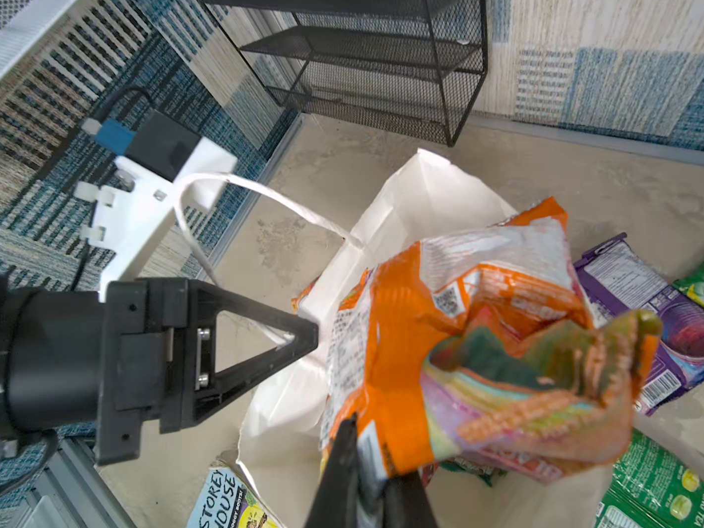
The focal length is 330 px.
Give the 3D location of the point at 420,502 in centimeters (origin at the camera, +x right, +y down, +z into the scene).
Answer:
(1.3, 4.3, 6.6)

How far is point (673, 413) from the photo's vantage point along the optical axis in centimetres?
31.8

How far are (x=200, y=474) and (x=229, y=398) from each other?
38.2 cm

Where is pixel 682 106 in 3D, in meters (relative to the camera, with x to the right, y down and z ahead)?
(0.402, -0.179, 0.381)

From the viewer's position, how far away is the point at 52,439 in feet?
0.532

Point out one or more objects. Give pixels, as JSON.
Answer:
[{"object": "orange packet", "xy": [412, 328]}]

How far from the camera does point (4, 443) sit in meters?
0.146

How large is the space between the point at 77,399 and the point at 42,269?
0.463 m

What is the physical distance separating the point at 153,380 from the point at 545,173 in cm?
49.4

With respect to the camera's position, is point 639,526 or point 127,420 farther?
point 639,526

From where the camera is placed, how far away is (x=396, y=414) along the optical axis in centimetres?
7.2

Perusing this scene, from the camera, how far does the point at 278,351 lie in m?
0.202

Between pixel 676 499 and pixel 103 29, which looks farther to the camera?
pixel 103 29

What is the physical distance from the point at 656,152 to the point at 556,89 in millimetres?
149

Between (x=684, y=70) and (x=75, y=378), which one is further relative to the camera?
(x=684, y=70)

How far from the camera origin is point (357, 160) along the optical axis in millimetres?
582

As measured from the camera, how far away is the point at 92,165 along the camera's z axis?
488mm

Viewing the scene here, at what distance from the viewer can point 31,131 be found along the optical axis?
42.6cm
